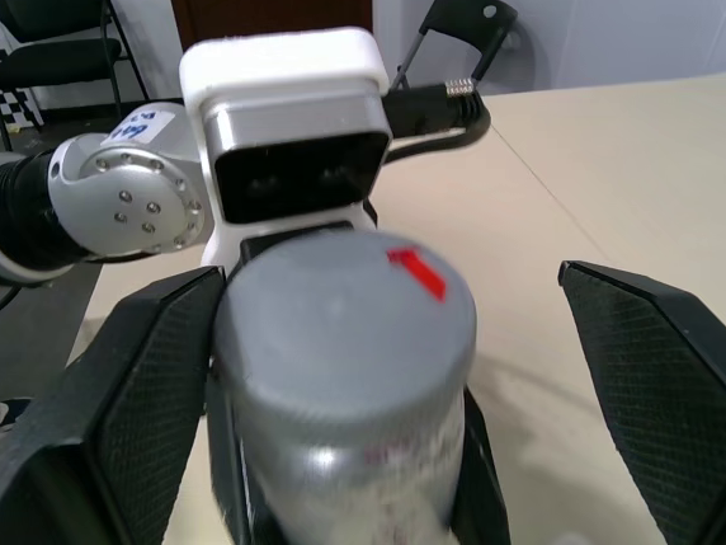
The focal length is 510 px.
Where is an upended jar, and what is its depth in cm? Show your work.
Location: (345, 329)
Edges: (227, 388), (462, 388)
Size in pixels = 462 - 227 = 235 px
Real size ≈ 4.0 cm
Depth = focal length * real size / size in pixels = 510 * 4.0 / 235 = 8.7 cm
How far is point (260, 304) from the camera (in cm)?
9.5
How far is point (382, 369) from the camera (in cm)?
7.9
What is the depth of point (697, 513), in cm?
6.4
